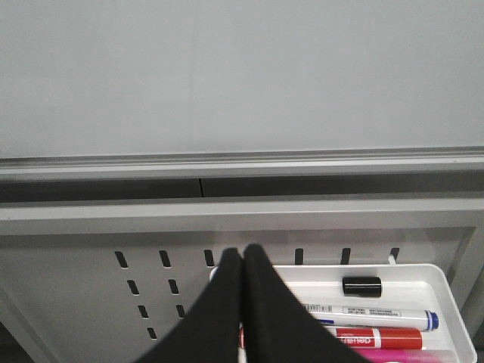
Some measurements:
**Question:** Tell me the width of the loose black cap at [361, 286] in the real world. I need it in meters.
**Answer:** Around 0.019 meters across.

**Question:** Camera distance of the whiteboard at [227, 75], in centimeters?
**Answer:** 22.5 centimeters, roughly.

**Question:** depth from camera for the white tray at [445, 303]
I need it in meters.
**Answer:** It's roughly 0.309 meters from the lens.

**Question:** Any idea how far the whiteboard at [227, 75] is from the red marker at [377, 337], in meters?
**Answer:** Roughly 0.226 meters in a straight line.

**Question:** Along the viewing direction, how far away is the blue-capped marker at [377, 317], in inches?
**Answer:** It's 11.9 inches away.

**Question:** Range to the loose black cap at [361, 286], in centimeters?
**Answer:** That's 32.7 centimeters.

